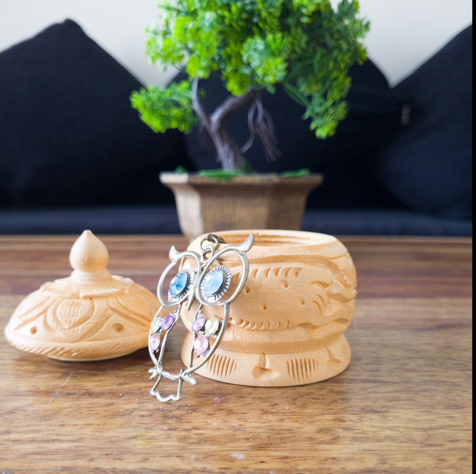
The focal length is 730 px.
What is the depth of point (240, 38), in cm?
59.9
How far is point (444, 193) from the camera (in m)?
0.868
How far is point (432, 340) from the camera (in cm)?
41.3
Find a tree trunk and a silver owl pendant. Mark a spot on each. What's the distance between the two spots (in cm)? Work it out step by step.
Tree trunk: pixel (219, 126), depth ≈ 66.4 cm
Silver owl pendant: pixel (205, 295), depth ≈ 35.0 cm
Gap across the image ≈ 12.8 cm
Depth gap = 66.4 − 35.0 = 31.4 cm
Total distance = √(gap across the image² + depth gap²) = √(12.8² + 31.4²) = 33.9 cm
